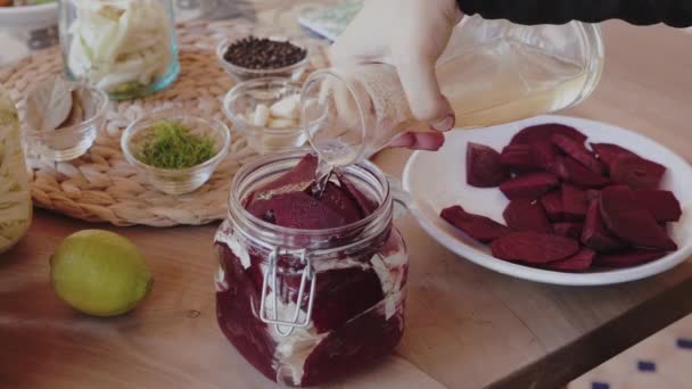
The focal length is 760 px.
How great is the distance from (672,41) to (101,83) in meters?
0.86

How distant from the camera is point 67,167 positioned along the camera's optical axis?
2.82ft

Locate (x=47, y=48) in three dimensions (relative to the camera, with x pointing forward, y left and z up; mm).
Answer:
(1230, 481, 235)

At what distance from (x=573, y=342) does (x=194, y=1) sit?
3.25ft

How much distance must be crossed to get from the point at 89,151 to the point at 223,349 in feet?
1.22

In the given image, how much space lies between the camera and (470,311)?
0.68 m

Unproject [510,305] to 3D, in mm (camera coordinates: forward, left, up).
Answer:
(686, -148, -100)

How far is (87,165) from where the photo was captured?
2.84 feet

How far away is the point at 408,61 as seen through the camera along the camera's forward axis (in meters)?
0.54

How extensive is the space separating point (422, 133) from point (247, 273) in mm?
240

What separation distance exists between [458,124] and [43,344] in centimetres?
39

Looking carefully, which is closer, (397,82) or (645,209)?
(397,82)

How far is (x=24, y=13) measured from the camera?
51.1 inches

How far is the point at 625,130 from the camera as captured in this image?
2.90 ft

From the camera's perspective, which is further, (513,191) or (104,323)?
(513,191)

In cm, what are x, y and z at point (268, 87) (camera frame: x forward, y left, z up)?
(100, 10, 14)

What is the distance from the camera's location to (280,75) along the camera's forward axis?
1.05 meters

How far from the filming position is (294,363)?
58 centimetres

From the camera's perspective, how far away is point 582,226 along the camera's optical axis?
0.75m

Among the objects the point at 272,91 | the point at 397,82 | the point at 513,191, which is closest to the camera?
the point at 397,82

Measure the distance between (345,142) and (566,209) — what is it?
28 centimetres

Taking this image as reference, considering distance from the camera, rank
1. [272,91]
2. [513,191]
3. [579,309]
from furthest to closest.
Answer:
1. [272,91]
2. [513,191]
3. [579,309]

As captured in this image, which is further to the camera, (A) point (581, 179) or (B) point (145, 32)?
(B) point (145, 32)
